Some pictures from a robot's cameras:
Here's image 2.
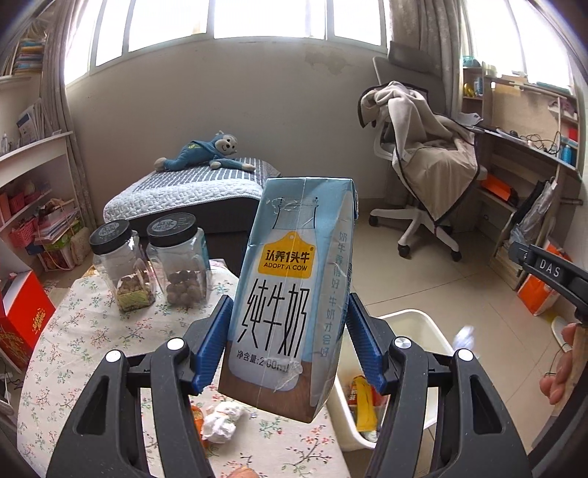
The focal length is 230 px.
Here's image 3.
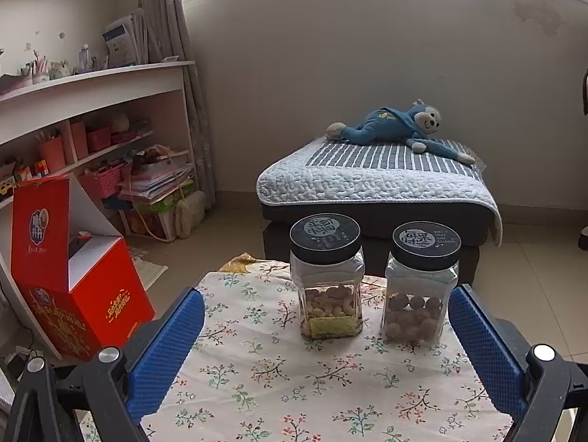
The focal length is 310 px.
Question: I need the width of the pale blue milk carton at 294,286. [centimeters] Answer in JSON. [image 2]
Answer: {"result_cm": 5.1}

